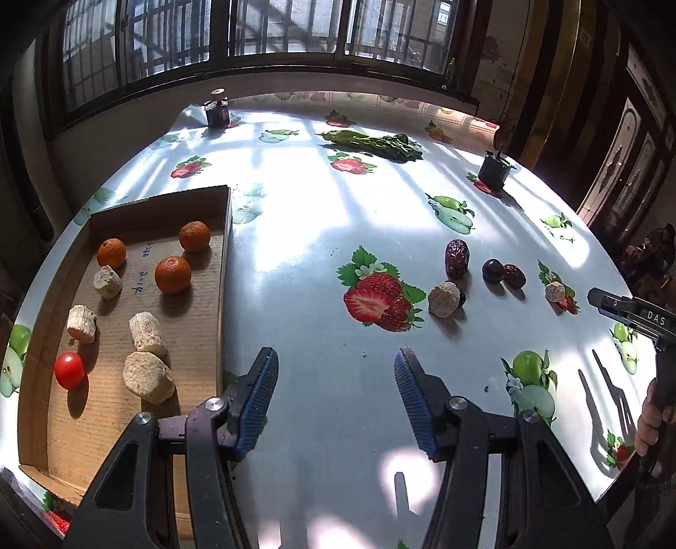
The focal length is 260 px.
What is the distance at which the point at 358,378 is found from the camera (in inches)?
6.71

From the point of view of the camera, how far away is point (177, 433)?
6.4 cm

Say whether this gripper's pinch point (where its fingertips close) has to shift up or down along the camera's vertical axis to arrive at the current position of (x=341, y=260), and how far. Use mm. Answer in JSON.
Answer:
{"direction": "up", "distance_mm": 57}

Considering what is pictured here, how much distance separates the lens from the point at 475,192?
38.3 centimetres

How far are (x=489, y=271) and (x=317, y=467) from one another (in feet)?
0.781

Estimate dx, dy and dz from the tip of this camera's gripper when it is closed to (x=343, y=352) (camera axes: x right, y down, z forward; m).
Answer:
(0.005, 0.014, 0.052)

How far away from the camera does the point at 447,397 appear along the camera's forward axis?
0.077 metres

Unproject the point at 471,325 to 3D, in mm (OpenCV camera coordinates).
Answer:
(120, 37, 208)

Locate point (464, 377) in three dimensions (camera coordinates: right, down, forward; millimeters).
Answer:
(100, 73, 176)

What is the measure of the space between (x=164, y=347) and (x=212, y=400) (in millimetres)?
107

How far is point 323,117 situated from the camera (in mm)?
544

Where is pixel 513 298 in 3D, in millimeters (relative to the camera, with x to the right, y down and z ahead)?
(192, 15, 236)

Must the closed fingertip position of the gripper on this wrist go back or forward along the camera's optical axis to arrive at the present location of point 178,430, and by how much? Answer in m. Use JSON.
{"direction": "back", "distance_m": 0.065}

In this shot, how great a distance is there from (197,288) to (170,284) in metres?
0.027

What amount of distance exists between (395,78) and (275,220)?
1184 millimetres

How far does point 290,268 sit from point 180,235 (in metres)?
0.113

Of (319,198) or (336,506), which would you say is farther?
(319,198)

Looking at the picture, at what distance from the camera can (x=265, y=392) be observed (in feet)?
0.318

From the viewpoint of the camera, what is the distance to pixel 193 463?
4.9 centimetres

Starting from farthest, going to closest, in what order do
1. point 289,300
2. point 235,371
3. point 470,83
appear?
point 470,83 > point 289,300 > point 235,371

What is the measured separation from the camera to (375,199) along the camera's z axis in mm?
315

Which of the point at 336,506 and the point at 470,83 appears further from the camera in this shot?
the point at 470,83

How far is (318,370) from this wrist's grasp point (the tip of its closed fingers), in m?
0.049

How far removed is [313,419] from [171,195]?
0.851 ft

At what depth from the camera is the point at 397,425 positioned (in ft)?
0.495

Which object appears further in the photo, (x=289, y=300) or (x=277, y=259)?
(x=277, y=259)

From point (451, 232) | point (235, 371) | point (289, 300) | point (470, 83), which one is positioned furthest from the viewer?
point (470, 83)
